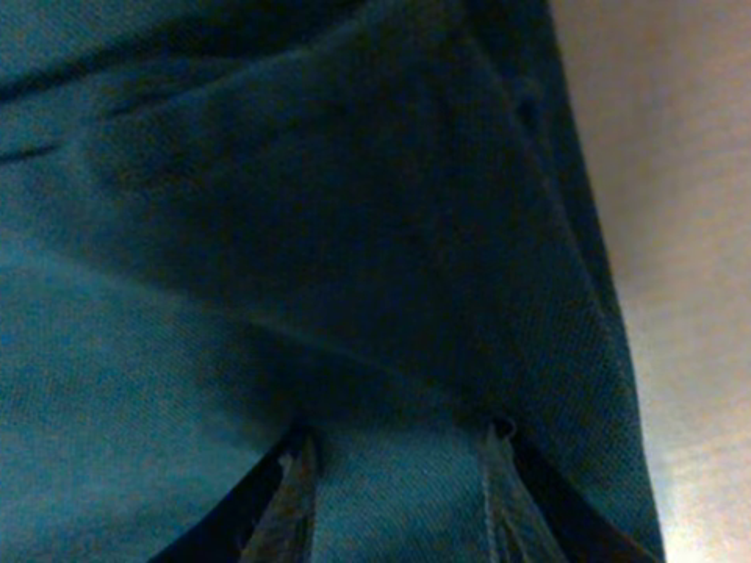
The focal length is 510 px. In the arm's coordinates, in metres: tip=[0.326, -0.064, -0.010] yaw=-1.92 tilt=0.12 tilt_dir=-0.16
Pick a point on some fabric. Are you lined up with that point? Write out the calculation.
Fabric: at (251, 232)
Spot straight below the gripper: (396, 457)
Offset right in the picture ≈ -0.024 m
Offset up in the picture ≈ 0.043 m
Picture right, in the arm's axes = (cos(yaw), sin(yaw)) = (cos(-1.92), sin(-1.92)) = (-0.342, -0.940)
Picture up, in the arm's axes = (-sin(yaw), cos(yaw)) = (0.940, -0.342)
Move = offset right × picture right + offset up × picture up = -0.024 × (-0.342, -0.940) + 0.043 × (0.940, -0.342) = (0.049, 0.008) m
Target = tip + move = (0.326, -0.064) + (0.049, 0.008) = (0.375, -0.056) m
Length of the move = √(0.049² + 0.008²) = 0.050 m
Lined up (within 0.02 m)? 0.050 ≥ 0.02, so no
